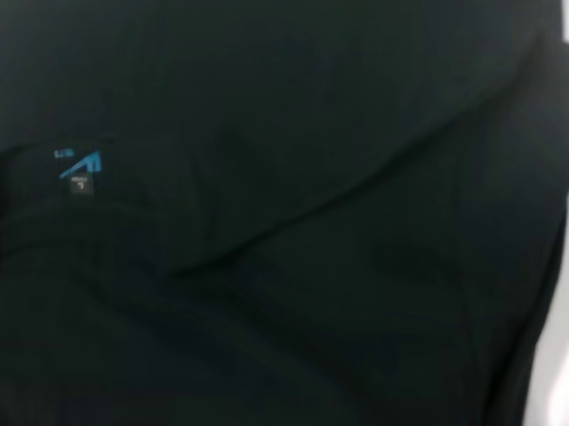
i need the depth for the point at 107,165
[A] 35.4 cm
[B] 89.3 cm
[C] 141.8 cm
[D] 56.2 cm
[A] 35.4 cm

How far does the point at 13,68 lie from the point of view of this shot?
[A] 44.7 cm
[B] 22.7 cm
[A] 44.7 cm

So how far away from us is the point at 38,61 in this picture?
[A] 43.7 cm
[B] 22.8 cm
[A] 43.7 cm

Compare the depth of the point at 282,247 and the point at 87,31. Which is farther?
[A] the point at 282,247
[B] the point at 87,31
[B] the point at 87,31

